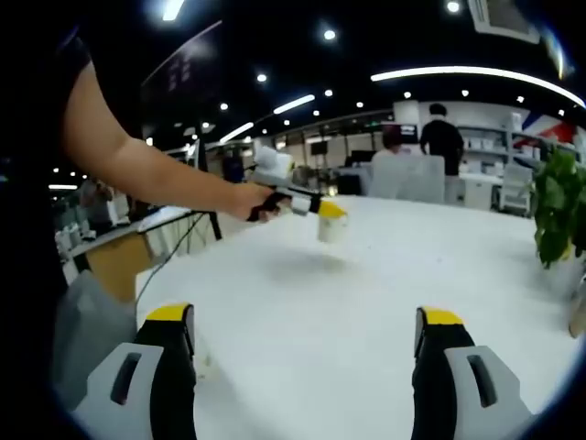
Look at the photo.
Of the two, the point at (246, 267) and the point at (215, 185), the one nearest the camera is the point at (215, 185).
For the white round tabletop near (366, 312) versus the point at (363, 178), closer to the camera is the white round tabletop near (366, 312).
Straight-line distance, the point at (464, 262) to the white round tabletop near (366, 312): 0.30 metres.
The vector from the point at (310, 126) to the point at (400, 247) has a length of 5.91 metres.
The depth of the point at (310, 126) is 5.53 metres.
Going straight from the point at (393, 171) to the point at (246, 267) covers 0.96 metres.
